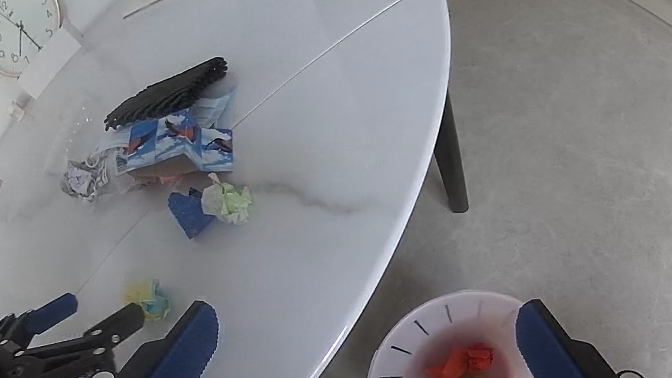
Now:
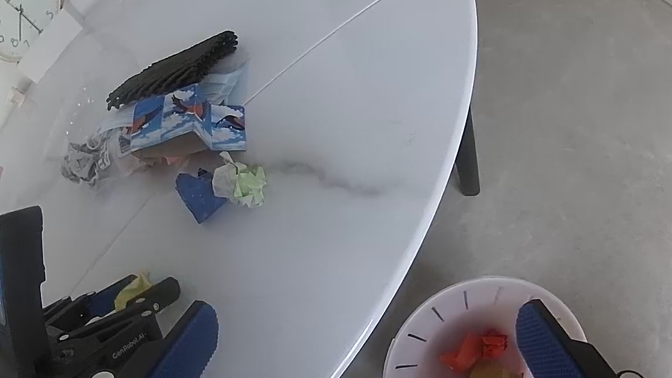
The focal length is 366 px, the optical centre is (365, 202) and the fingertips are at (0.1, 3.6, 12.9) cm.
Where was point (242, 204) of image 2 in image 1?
[229, 221]
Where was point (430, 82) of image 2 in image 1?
[402, 107]
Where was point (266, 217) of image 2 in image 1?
[251, 233]
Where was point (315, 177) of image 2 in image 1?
[295, 197]
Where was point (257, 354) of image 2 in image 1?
[241, 358]
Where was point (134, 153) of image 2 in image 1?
[130, 172]
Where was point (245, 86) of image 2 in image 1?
[233, 110]
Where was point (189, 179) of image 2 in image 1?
[180, 198]
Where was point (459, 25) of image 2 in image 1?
[434, 50]
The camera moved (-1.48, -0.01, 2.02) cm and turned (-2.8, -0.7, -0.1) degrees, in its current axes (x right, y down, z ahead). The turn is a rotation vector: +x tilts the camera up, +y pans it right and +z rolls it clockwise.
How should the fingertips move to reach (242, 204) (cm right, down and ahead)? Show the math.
Same point in image 1: (229, 221)
Lens distortion: small
Corrected for the turn = (229, 221) rotated by (2.8, 0.7, 0.1) degrees = (234, 203)
Shift in x = 234 - 242 = -8 px, too small to triangulate
Depth ~ 26.0 cm
Right of the camera ~ -9.1 cm
Down from the camera ~ 0.2 cm
From the fingertips = (right, down, depth) - fingertips = (-9.1, 0.2, 26.0) - (0.1, 3.6, 12.9) = (-9.2, -3.4, 13.1) cm
Is that point where the fingertips would close? no
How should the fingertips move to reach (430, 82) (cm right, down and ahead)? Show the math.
Same point in image 1: (402, 107)
Lens distortion: too large to triangulate
Depth ~ 26.6 cm
Right of the camera ~ 5.0 cm
Down from the camera ~ -9.2 cm
From the fingertips = (right, down, depth) - fingertips = (5.0, -9.2, 26.6) - (0.1, 3.6, 12.9) = (4.9, -12.8, 13.7) cm
Is that point where the fingertips would close? no
